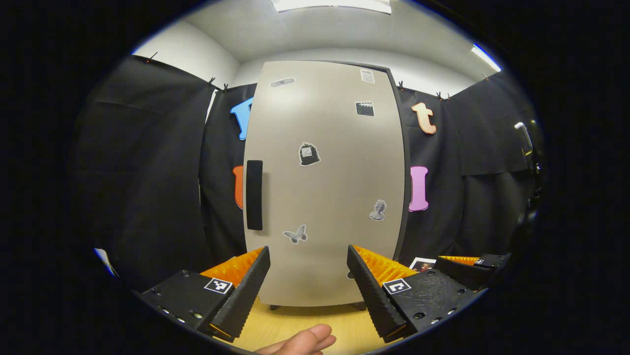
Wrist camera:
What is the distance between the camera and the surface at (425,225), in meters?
0.718 m.
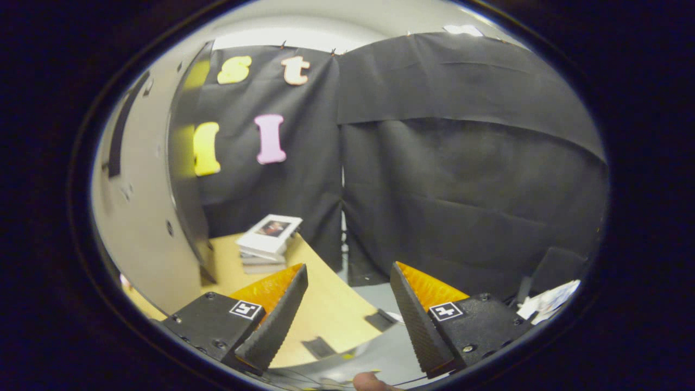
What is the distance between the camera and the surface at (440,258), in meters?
0.813 m.
